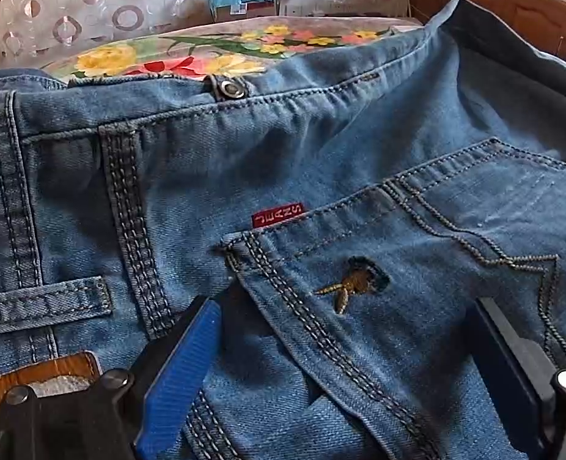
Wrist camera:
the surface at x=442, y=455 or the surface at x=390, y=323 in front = the surface at x=442, y=455
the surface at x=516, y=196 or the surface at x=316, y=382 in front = the surface at x=316, y=382
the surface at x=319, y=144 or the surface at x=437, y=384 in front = the surface at x=437, y=384
